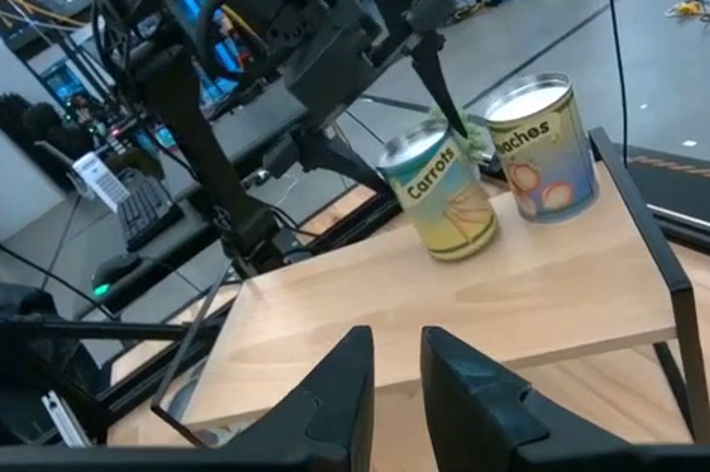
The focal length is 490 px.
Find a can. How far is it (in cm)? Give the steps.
Location: (424, 166)
Edges: (404, 132), (473, 252)
Size in pixels = sqrt((473 - 404)^2 + (252 - 132)^2) = 138 px
Actual size ≈ 11.5 cm
Depth = focal length * actual size / size in pixels = 490 * 11.5 / 138 = 40.8 cm
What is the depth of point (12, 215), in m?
4.790
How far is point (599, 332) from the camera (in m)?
0.300
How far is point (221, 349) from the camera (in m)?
0.494
